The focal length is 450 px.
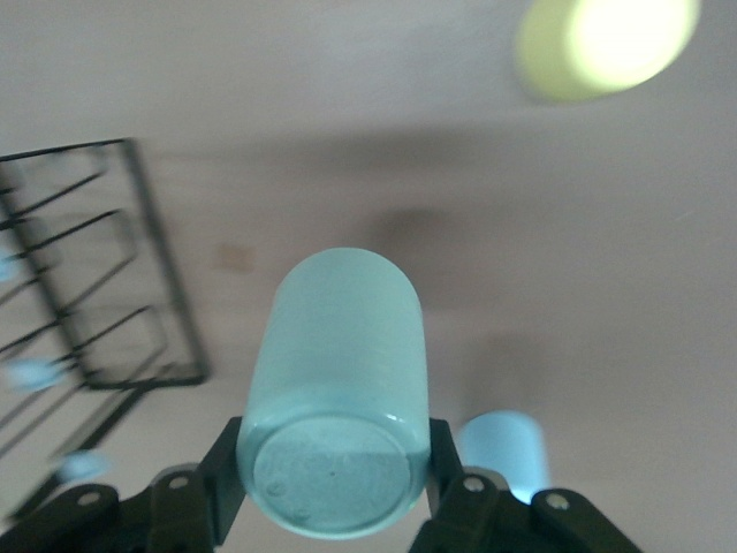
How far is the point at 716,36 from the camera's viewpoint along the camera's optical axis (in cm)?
28.2

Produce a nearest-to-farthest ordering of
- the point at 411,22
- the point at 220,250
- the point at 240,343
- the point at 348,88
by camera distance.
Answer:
the point at 411,22, the point at 348,88, the point at 220,250, the point at 240,343

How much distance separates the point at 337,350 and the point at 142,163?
11.72 inches

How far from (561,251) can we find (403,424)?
272 millimetres

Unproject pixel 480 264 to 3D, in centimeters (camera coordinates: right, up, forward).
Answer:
(8.8, 1.1, 35.9)

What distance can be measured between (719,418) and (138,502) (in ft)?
1.553

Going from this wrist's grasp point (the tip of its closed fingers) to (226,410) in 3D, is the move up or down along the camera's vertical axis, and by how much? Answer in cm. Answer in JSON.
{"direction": "down", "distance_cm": 7.4}

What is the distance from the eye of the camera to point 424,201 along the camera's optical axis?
0.342m

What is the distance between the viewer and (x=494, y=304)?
1.220 ft

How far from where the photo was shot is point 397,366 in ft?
0.453

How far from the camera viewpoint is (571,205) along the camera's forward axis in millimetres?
333

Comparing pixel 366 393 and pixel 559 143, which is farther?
pixel 559 143

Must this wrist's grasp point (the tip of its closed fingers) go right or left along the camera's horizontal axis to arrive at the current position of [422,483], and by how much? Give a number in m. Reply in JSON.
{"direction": "right", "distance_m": 0.026}

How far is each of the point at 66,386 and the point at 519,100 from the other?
19.45 inches

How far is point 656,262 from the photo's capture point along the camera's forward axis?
344mm

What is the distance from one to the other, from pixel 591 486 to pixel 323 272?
415 millimetres

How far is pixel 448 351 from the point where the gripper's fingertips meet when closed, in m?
0.245

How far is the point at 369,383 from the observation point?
12.6cm

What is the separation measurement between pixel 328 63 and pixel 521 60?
131mm

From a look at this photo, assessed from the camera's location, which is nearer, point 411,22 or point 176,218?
point 411,22

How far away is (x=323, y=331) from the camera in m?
0.145

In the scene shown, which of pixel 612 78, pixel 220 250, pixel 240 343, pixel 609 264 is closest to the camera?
pixel 612 78

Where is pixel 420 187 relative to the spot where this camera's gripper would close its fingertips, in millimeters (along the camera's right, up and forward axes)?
(48, 129, 174)

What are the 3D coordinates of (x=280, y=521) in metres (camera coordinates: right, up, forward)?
(-0.027, -0.073, 0.133)

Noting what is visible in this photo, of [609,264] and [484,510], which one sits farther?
[609,264]

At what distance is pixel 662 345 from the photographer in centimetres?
37.3

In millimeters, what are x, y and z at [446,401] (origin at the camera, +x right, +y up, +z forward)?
(70, -116, 417)
